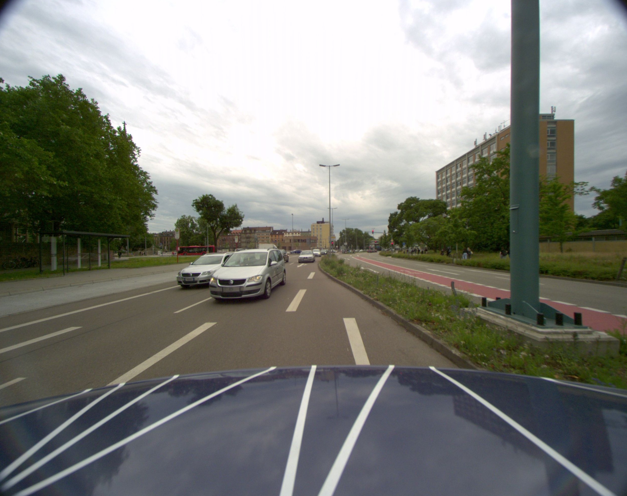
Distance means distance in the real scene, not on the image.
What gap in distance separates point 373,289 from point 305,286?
3362 millimetres

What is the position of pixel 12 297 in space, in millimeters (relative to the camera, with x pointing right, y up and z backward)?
(-11294, -1884, -8679)

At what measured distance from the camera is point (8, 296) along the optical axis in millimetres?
8584

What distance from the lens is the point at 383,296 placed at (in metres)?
6.94

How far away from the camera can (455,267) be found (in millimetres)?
22785

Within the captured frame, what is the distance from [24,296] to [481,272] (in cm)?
2612

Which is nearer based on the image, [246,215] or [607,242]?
[607,242]

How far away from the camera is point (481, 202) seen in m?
30.8

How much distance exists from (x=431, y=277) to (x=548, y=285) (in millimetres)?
5234

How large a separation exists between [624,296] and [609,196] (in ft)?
16.8

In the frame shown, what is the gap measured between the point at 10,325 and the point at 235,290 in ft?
18.2

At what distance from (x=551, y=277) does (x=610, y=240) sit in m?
26.0

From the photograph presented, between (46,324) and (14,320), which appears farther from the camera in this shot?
(14,320)

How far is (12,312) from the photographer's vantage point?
705 cm

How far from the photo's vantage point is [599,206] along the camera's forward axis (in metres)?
10.6

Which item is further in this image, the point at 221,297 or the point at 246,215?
the point at 246,215

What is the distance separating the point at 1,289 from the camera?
9623mm

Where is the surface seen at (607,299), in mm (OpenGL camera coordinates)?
(10258, -1807, -7921)

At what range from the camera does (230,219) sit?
136 ft

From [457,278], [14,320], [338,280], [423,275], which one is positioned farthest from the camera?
[423,275]

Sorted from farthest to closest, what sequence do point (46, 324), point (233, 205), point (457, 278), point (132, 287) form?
point (233, 205), point (457, 278), point (132, 287), point (46, 324)

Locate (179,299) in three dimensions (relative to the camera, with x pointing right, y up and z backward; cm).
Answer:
(-481, -187, -827)

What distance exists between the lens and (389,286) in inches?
337
